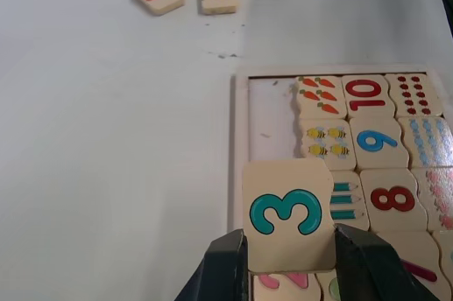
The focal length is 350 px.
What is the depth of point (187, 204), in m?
0.174
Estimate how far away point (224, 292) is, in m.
0.068
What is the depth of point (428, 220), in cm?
16.3
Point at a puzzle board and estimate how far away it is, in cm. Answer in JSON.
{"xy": [421, 191], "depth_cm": 17.1}
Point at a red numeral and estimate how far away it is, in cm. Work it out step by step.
Location: (404, 206)
Endpoints: (371, 199), (414, 199)
Size in the image = 414 − 371 = 43 px
True size ≈ 2.1 cm
Depth = focal length × true size / size in the image = 350 × 2.1 / 43 = 17.1 cm
